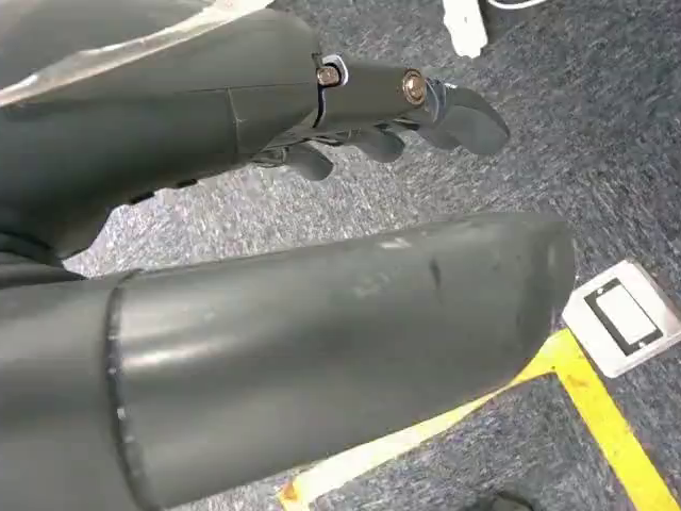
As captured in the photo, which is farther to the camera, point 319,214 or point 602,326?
point 319,214

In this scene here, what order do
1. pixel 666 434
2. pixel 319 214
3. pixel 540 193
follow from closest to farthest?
pixel 666 434
pixel 540 193
pixel 319 214

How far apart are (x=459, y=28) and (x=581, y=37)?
203 millimetres

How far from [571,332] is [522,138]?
31.1 cm

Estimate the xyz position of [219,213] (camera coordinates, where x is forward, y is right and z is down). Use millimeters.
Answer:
(993, -254, -89)

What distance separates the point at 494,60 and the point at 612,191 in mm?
308

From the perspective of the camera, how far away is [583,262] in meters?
0.619

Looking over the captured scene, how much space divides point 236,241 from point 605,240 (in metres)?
0.678

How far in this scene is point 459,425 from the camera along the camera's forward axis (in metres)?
0.657

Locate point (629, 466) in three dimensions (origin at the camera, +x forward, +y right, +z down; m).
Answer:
(0.541, 0.364, 0.267)

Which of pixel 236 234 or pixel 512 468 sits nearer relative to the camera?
pixel 512 468

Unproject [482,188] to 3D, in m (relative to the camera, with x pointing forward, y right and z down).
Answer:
(0.723, 0.230, -0.108)

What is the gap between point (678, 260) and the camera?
0.560 meters

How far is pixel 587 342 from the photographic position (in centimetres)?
59.3

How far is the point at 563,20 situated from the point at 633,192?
31.8 centimetres

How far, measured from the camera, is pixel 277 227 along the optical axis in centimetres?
91.1

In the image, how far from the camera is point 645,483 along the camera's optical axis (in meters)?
0.528

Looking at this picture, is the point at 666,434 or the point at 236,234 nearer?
the point at 666,434

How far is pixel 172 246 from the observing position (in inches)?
41.01

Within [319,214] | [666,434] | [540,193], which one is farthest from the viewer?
[319,214]

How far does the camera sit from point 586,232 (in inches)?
24.62

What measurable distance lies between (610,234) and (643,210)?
54 millimetres

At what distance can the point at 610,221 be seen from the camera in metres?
0.612
